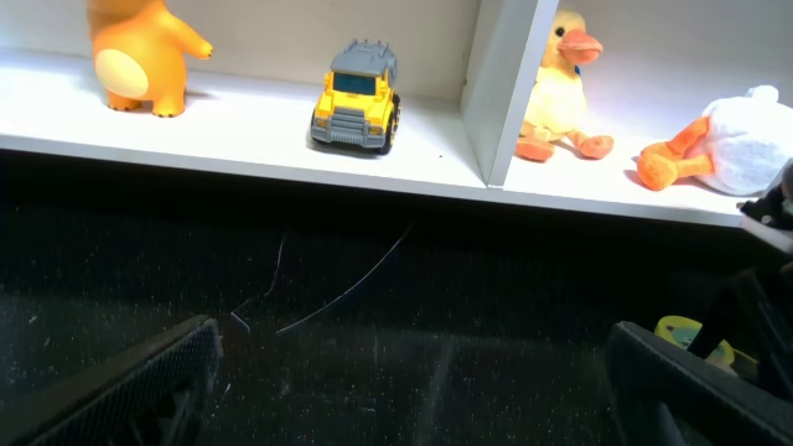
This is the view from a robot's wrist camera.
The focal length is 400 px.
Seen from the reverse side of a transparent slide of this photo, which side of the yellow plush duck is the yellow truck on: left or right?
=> Right.
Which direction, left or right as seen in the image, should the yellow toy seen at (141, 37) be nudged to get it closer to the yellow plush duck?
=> Right.
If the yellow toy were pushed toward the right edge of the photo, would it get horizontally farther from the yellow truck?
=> No.
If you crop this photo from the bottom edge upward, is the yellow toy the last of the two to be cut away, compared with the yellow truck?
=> Yes.
